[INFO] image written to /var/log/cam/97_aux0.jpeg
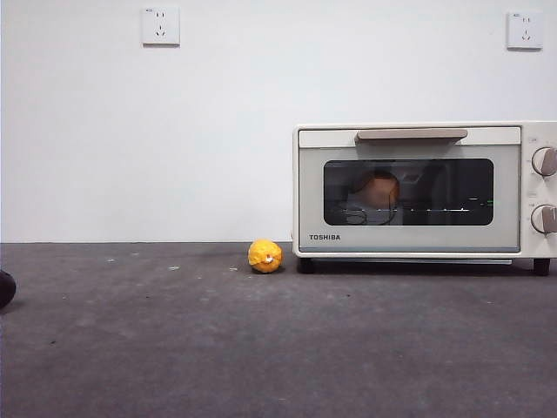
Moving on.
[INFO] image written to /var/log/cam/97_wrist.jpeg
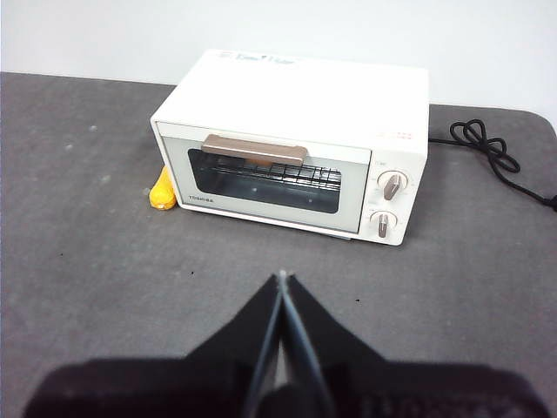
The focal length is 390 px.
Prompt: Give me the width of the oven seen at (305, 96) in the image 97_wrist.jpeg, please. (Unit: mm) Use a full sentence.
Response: The physical width of the oven seen at (305, 96) in the image 97_wrist.jpeg comes out to 355 mm.

